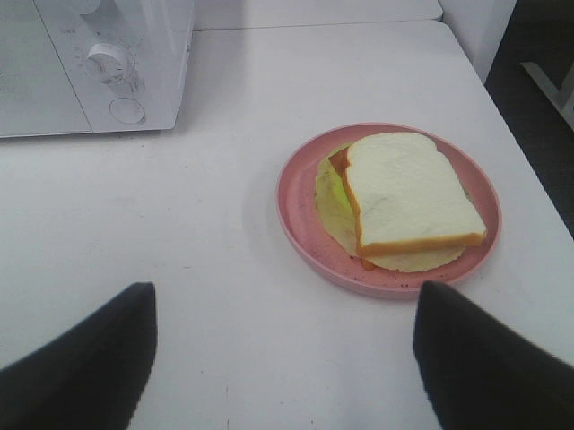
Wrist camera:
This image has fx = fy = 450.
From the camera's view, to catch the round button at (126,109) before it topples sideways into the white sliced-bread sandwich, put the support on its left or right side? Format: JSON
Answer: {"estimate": "right"}
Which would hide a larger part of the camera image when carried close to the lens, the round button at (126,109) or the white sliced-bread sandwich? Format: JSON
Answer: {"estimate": "the white sliced-bread sandwich"}
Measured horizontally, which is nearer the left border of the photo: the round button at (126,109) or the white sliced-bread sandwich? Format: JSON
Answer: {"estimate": "the round button"}
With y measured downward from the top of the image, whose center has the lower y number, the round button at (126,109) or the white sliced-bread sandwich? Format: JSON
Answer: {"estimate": "the round button"}
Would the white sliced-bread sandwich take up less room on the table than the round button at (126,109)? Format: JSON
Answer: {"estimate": "no"}
